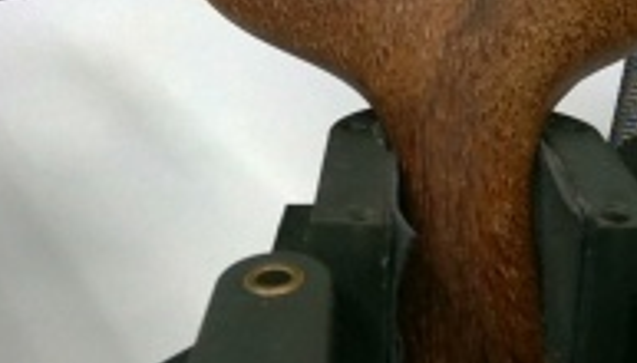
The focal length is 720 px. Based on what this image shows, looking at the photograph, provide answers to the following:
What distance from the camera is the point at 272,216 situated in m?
0.309

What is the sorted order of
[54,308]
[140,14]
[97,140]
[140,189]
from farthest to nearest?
[140,14] > [97,140] > [140,189] > [54,308]

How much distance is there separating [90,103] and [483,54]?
0.338 meters

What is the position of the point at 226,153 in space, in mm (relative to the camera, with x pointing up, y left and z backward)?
(14, 42, -342)

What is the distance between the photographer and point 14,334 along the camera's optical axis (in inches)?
11.09

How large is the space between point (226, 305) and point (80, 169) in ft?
0.976

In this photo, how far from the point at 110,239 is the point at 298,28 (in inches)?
9.94

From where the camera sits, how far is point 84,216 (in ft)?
1.059

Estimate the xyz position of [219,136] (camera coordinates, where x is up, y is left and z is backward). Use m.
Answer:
(0.022, 0.046, -0.350)

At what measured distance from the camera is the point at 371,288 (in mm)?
70

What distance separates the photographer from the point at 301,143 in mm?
341

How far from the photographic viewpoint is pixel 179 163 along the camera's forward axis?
1.116ft

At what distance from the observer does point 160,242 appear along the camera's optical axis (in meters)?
0.306

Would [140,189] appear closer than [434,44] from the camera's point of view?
No

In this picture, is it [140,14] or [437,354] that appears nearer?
[437,354]

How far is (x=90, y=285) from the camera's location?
0.294m

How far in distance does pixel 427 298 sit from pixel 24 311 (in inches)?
9.64

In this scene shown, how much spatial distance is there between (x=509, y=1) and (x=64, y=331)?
24.8 cm

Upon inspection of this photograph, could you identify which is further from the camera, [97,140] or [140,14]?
[140,14]

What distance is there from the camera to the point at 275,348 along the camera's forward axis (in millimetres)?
60

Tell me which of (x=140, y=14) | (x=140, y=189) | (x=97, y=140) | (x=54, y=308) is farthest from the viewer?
(x=140, y=14)

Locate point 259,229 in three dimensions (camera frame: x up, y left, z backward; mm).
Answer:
(-19, 24, -305)
